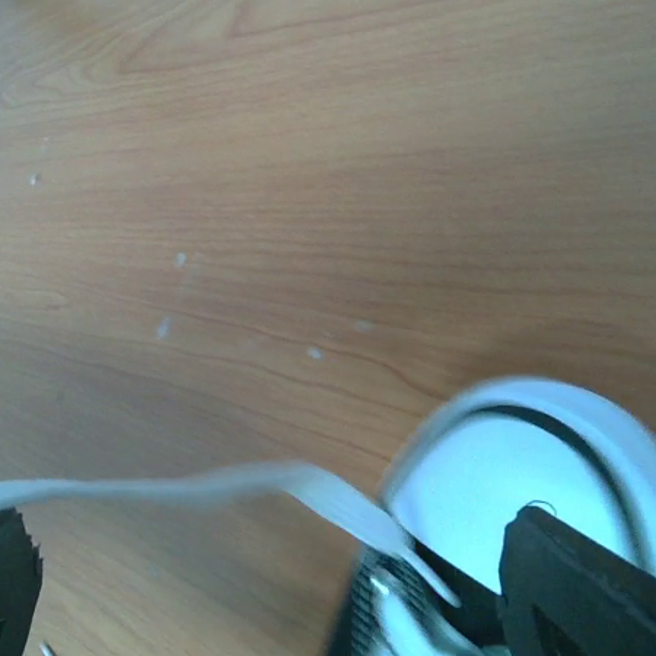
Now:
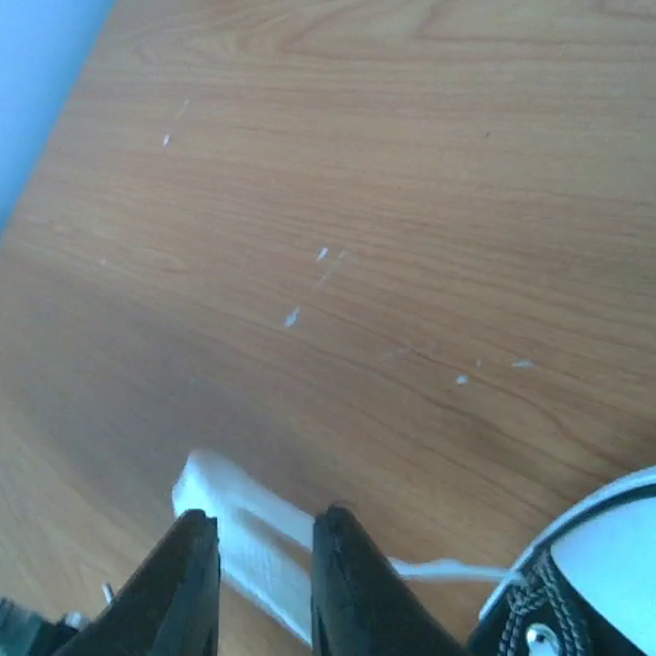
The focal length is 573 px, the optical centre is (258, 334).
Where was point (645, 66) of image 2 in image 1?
[419, 24]
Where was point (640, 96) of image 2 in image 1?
[420, 53]
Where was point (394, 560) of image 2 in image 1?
[282, 544]
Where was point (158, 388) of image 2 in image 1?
[56, 425]
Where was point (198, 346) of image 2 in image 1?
[86, 375]
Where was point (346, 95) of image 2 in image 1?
[180, 103]
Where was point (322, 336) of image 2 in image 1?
[191, 339]
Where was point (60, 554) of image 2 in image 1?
out of view
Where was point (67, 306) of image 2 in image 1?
out of view
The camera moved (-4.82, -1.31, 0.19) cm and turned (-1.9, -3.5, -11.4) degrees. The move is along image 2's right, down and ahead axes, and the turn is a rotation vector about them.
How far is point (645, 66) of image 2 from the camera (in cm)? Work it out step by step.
Same point in image 1: (419, 24)
Lens distortion: small
Corrected for the turn = (419, 24) rotated by (1.9, 3.5, 11.4) degrees = (524, 35)
Parallax in x = 524 - 645 = -121 px
Pixels from centre = 524 - 258 = 266 px
Depth = (focal length · move right - pixels from centre · move ahead) / parallax = (573 · (-4.82) - 266 · 0.19) / (-121) = (-2761.86 - 50.54) / (-121) = -2812.4 / (-121) = 23.2 cm
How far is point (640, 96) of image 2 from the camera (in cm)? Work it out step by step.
Same point in image 1: (420, 53)
Lens distortion: small
Corrected for the turn = (420, 53) rotated by (1.9, 3.5, 11.4) degrees = (518, 65)
Parallax in x = 518 - 640 = -122 px
Pixels from centre = 518 - 258 = 260 px
Depth = (focal length · move right - pixels from centre · move ahead) / parallax = (573 · (-4.82) - 260 · 0.19) / (-122) = (-2761.86 - 49.4) / (-122) = -2811.26 / (-122) = 23.0 cm
